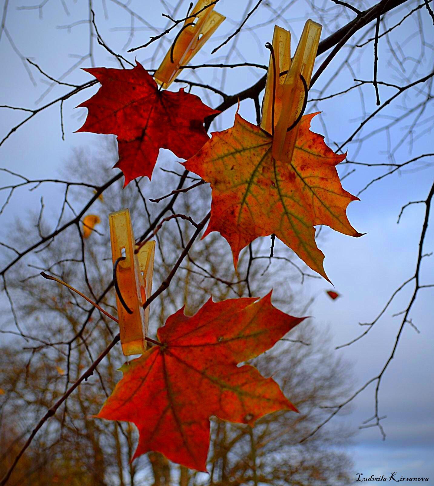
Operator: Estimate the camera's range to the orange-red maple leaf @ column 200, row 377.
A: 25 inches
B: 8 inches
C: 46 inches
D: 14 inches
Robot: D: 14 inches
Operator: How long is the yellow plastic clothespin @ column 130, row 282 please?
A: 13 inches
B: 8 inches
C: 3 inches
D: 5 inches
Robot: C: 3 inches
